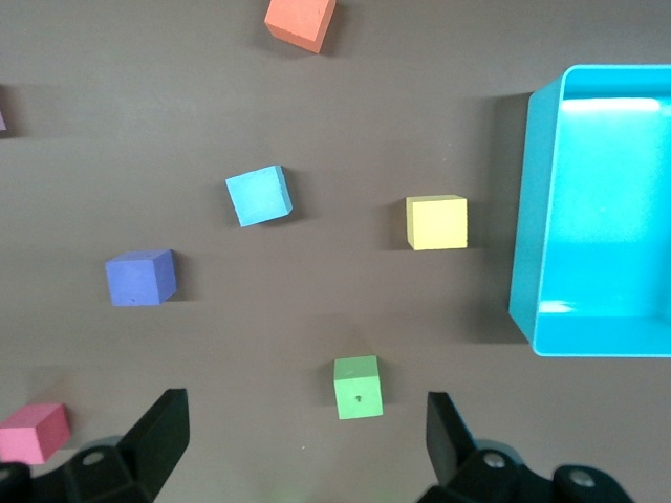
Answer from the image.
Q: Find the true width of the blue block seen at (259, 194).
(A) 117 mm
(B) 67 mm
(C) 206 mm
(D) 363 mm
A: (B) 67 mm
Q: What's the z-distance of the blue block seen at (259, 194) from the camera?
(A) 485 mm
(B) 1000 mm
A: (A) 485 mm
